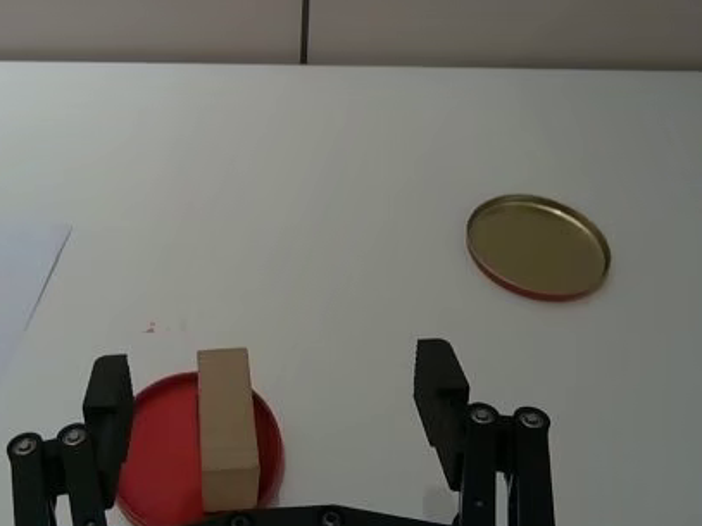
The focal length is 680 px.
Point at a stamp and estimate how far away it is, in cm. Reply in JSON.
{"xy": [228, 428], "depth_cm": 21.8}
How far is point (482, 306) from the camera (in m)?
0.307
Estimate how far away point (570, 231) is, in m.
0.335
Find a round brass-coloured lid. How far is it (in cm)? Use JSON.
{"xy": [539, 247], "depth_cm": 32.9}
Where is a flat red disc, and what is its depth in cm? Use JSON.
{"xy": [159, 468], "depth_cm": 24.7}
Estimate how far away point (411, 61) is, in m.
0.454
